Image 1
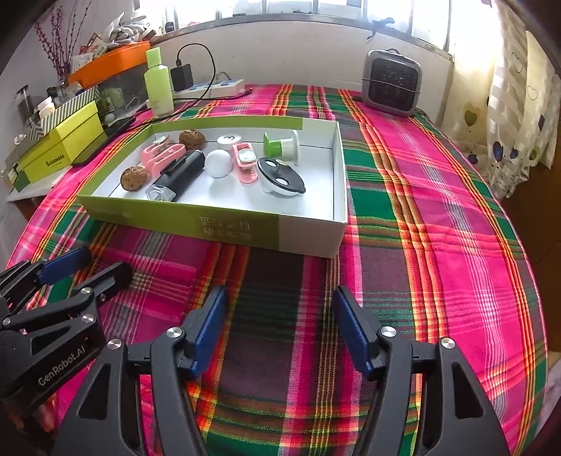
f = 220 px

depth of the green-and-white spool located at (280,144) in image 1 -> 7.3 inches.
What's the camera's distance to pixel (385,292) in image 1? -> 4.9 inches.
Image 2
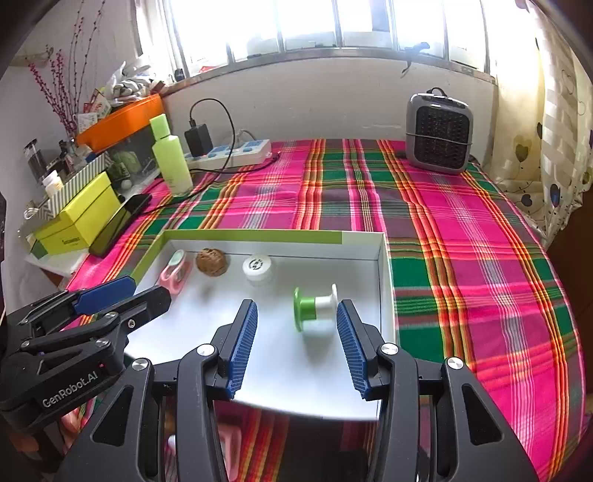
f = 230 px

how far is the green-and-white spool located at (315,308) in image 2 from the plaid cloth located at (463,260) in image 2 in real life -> 6.7 inches.
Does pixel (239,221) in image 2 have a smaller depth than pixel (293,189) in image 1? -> No.
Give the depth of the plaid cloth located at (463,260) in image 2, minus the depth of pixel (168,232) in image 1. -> 1.5 inches.
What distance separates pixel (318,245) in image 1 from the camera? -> 5.1 inches.
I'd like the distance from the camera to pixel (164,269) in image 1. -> 5.4 inches.
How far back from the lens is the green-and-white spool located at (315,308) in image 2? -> 6.2 inches.
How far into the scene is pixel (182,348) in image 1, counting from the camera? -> 2.7 inches.
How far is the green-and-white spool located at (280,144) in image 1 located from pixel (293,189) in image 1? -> 2.2 inches.
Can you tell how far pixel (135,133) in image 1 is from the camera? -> 11.9 inches.
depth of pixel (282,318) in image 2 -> 7.2 inches.
